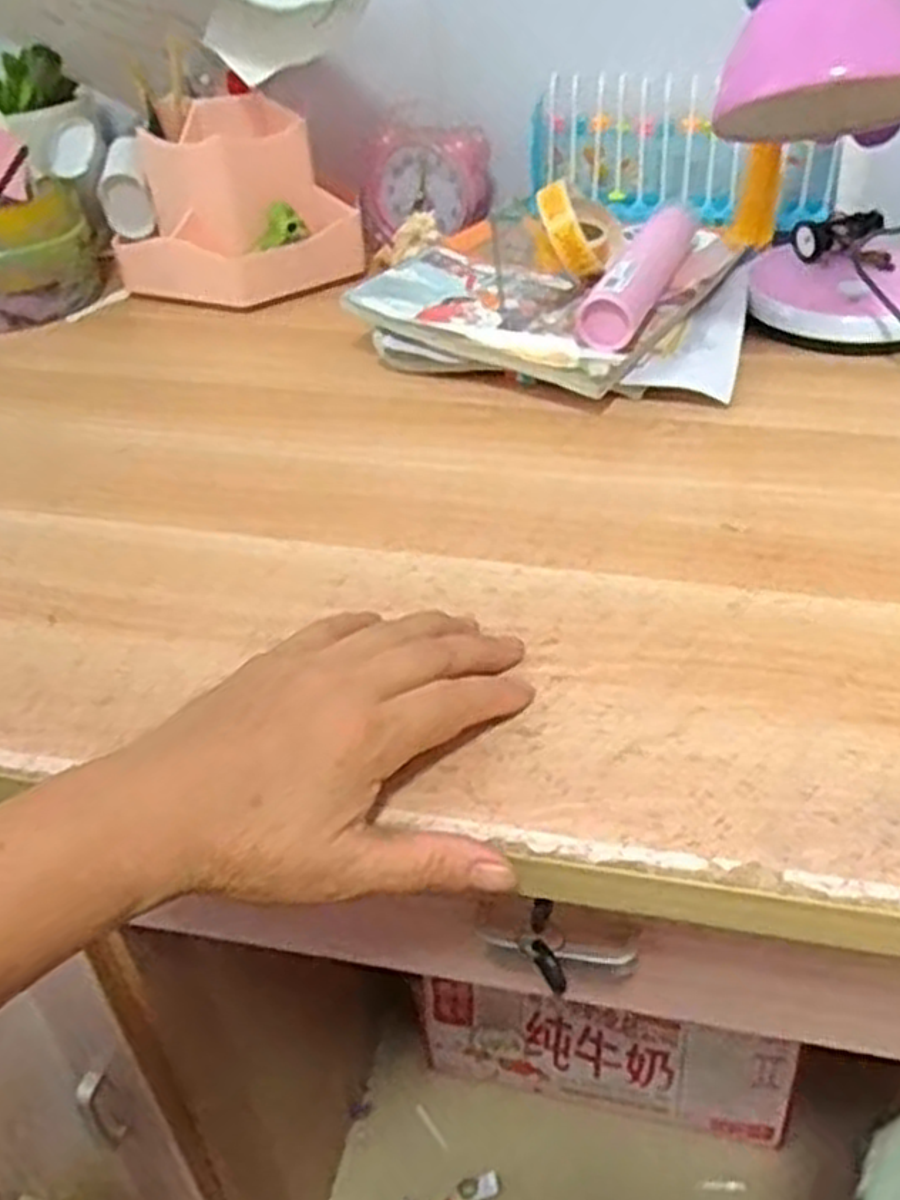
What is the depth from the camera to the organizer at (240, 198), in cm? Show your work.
Opposite edges: (114, 243), (364, 242)
Physical span parallel to the image plane: about 17.8 cm
Apparent span = sqrt((364 - 114)^2 + (243 - 242)^2) = 250 px
Focal length: about 1030 px
Distance = focal length * physical span / apparent span = 1030 * 17.8 / 250 = 73.3 cm
